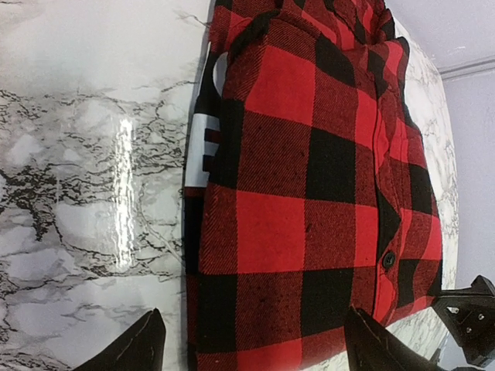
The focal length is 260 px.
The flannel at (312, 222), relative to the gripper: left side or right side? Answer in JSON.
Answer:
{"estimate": "right"}
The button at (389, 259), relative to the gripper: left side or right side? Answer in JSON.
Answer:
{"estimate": "right"}
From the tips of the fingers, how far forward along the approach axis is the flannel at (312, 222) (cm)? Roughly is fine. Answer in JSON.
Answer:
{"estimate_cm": 5}
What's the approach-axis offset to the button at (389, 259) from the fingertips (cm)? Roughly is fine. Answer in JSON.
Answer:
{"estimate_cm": 7}
